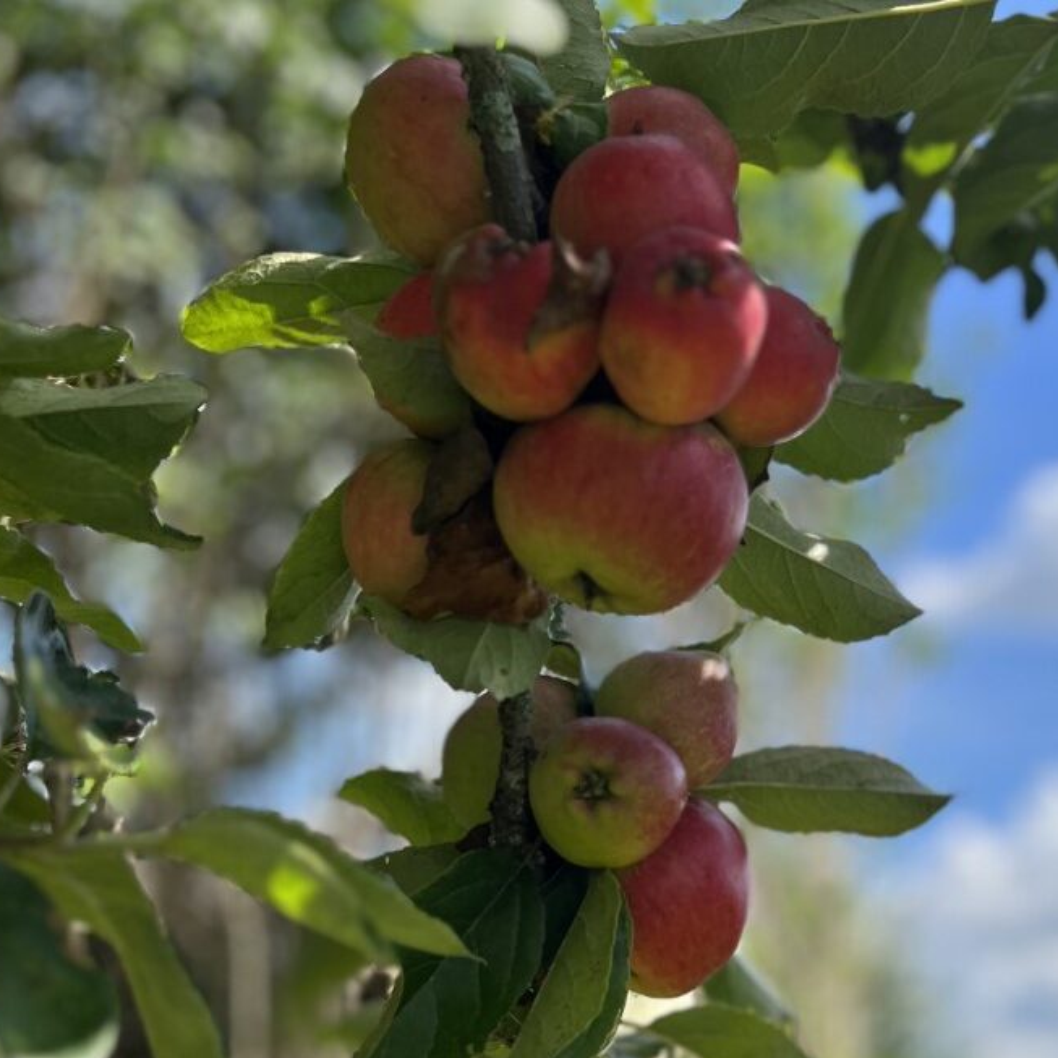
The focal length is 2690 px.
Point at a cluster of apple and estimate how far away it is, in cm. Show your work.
Pixel: (569, 362)
Edge pixels: (584, 603), (605, 104)
Size in the image = sqrt((605 - 584)**2 + (603 - 104)**2) = 499 px
Physical size ~ 12.0 cm
Depth = focal length * physical size / size in the image = 2690 * 12.0 / 499 = 64.7 cm
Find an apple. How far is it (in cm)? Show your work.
Pixel: (621, 507)
Edge pixels: (494, 491), (744, 524)
Size in the image = sqrt((744 - 494)**2 + (524 - 491)**2) = 252 px
Physical size ~ 6.0 cm
Depth = focal length * physical size / size in the image = 2690 * 6.0 / 252 = 64.0 cm
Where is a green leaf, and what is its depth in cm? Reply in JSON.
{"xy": [157, 1000], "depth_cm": 59.7}
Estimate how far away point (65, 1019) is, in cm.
55.6
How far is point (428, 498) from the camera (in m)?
0.646
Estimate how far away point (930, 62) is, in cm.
77.0
